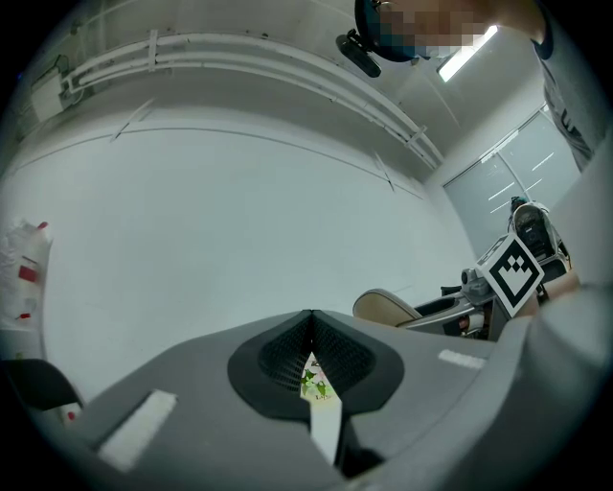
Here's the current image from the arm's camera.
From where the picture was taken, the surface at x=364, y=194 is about 103.5 cm away.
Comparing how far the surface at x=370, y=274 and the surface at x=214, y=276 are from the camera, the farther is the surface at x=370, y=274.
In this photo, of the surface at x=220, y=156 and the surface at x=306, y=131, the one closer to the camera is the surface at x=220, y=156.
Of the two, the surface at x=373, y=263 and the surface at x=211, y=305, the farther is the surface at x=373, y=263.
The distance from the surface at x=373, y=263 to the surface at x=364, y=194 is 54.9 cm.
